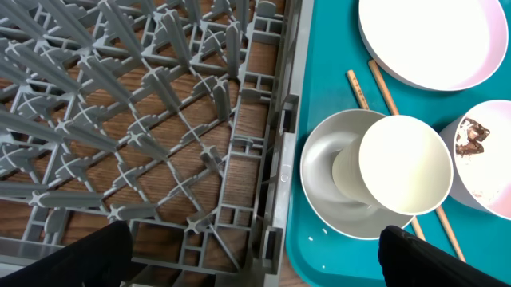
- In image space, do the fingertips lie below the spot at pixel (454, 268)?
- No.
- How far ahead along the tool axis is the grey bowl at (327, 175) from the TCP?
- 165 mm.
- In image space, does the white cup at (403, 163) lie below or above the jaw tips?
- Above.
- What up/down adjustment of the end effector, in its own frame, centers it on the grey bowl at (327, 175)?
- Down: 81 mm.
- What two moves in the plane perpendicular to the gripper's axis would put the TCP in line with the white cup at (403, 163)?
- Right: 117 mm and down: 31 mm.
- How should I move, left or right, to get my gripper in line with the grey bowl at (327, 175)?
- Right.
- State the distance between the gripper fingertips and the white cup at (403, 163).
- 162 mm.
